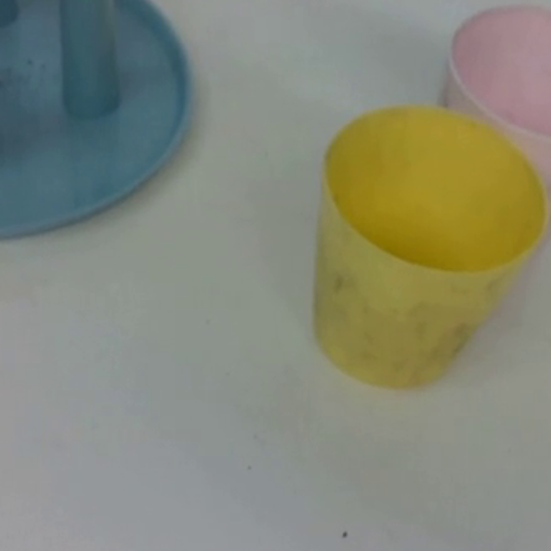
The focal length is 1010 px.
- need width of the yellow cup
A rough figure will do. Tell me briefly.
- Around 69 mm across.
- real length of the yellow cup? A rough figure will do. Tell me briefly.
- It measures roughly 102 mm.
